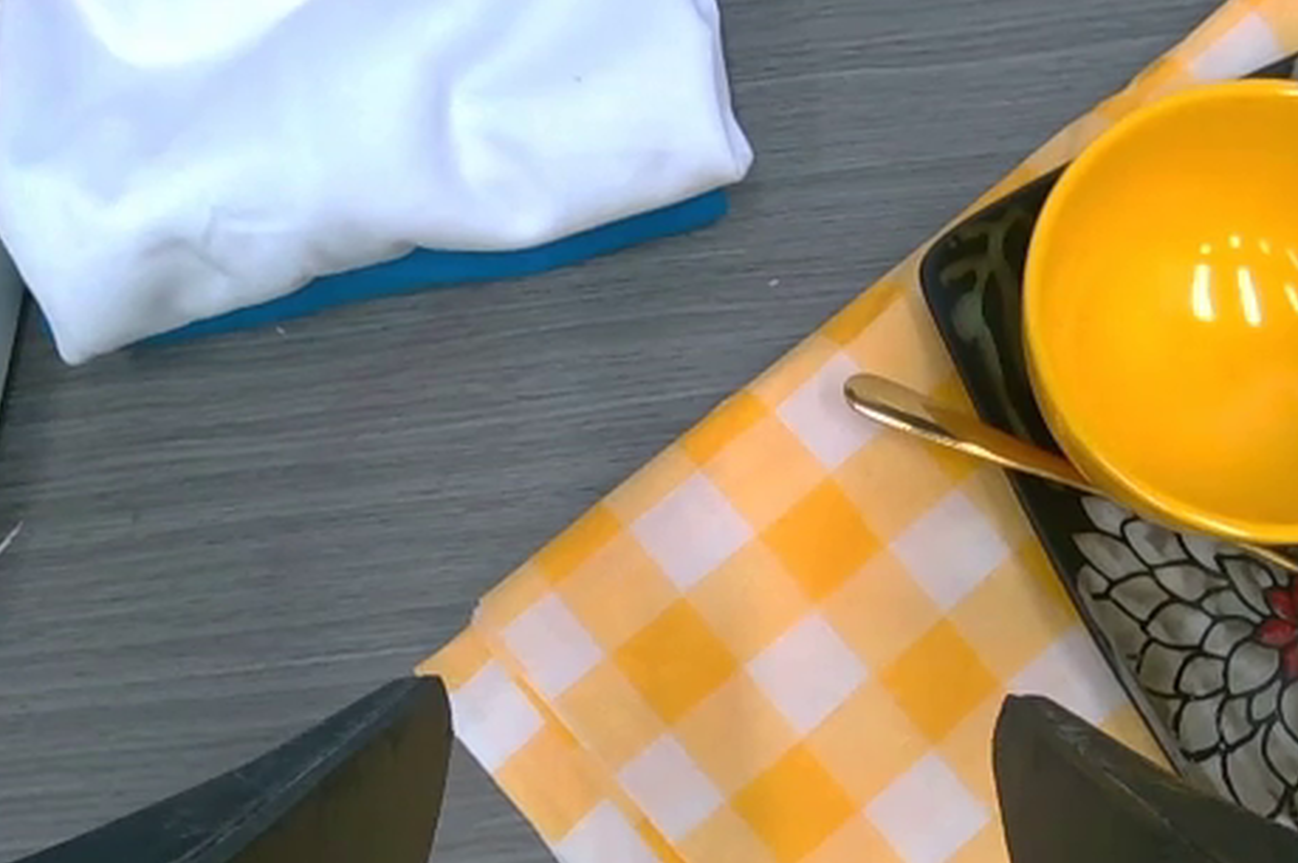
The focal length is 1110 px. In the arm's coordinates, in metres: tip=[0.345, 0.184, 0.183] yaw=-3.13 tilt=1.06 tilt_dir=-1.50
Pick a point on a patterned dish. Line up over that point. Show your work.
Patterned dish: at (1268, 683)
Where the gripper would land: (780, 761)
Offset right in the image ≈ 0.129 m
Offset up in the image ≈ 0.021 m
Image right, in the arm's axes = (cos(yaw), sin(yaw)) = (cos(-3.13), sin(-3.13)) = (-1.000, -0.012)
Image up, in the arm's axes = (-sin(yaw), cos(yaw)) = (0.012, -1.000)
Move = offset right * image right + offset up * image up = 0.129 * (-1.000, -0.012) + 0.021 * (0.012, -1.000) = (-0.129, -0.023) m
Goal = tip + move = (0.345, 0.184) + (-0.129, -0.023) = (0.216, 0.161) m
Length of the move = sqrt((-0.129)^2 + (-0.023)^2) = 0.131 m
Already lined up (within 0.02 m)? 0.131 >= 0.02, so no
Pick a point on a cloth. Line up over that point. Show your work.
Cloth: at (252, 105)
Where the gripper would land: (780, 761)
Offset right in the image ≈ -0.135 m
Offset up in the image ≈ 0.169 m
Image right, in the arm's axes = (cos(yaw), sin(yaw)) = (cos(-3.13), sin(-3.13)) = (-1.000, -0.012)
Image up, in the arm's axes = (-sin(yaw), cos(yaw)) = (0.012, -1.000)
Move = offset right * image right + offset up * image up = -0.135 * (-1.000, -0.012) + 0.169 * (0.012, -1.000) = (0.137, -0.167) m
Goal = tip + move = (0.345, 0.184) + (0.137, -0.167) = (0.482, 0.017) m
Length of the move = sqrt(0.137^2 + (-0.167)^2) = 0.216 m
Already lined up (within 0.02 m)? 0.216 >= 0.02, so no
